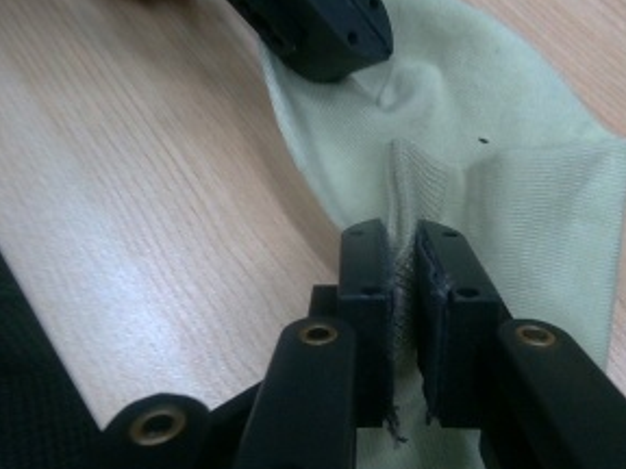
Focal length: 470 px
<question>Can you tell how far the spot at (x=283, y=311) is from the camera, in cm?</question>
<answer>11 cm</answer>
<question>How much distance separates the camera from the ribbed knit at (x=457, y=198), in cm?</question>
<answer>10 cm</answer>
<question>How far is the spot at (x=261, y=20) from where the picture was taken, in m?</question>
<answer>0.10 m</answer>
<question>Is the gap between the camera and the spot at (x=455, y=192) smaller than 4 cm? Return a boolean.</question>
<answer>False</answer>
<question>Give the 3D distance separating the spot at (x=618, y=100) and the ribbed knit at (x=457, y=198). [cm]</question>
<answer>7 cm</answer>
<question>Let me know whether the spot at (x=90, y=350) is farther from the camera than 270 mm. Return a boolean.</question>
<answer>False</answer>
